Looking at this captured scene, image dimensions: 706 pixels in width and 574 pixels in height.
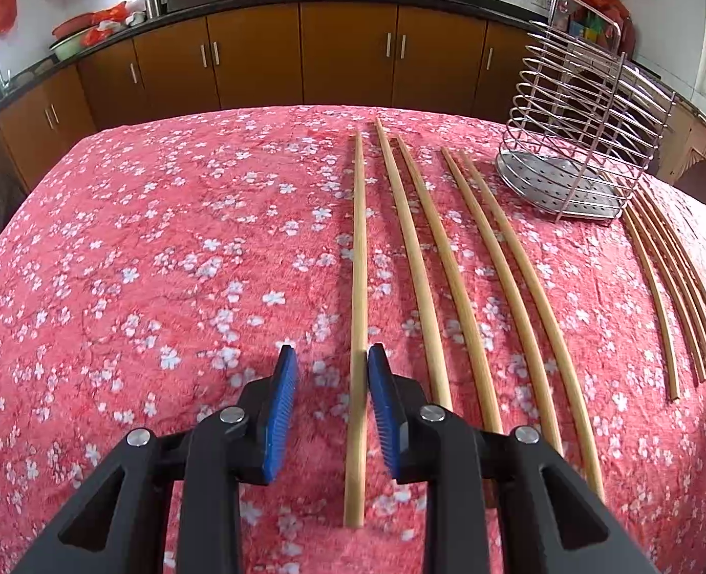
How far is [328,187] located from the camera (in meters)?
0.200

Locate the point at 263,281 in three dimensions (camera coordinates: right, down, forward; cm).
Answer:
(-4.4, -0.3, 15.2)

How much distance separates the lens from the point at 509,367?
13.0 centimetres

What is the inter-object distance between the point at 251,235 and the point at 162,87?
1419mm

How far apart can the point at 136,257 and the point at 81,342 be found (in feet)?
0.203

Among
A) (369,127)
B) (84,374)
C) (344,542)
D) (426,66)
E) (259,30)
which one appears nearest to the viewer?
(344,542)

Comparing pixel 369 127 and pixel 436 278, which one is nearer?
pixel 436 278

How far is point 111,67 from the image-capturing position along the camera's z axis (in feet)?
2.772

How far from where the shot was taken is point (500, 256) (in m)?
0.164

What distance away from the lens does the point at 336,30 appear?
909mm

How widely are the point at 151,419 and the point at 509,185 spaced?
0.256 meters

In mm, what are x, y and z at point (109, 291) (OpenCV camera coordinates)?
(-138, 4, 140)

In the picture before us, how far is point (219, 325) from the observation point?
135mm

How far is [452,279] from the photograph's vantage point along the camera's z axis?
154 millimetres

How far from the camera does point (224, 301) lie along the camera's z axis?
143 mm

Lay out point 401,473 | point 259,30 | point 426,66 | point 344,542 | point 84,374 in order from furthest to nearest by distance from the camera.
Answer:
1. point 426,66
2. point 259,30
3. point 84,374
4. point 344,542
5. point 401,473

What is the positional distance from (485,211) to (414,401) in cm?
15.6

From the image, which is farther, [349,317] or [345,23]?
[345,23]

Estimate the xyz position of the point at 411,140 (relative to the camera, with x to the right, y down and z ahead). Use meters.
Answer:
(0.052, -0.125, 0.248)

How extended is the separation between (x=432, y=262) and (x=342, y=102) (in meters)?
1.270

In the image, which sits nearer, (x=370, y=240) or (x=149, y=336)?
(x=149, y=336)

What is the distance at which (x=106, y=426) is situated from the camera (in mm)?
98

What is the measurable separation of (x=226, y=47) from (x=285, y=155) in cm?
117.9
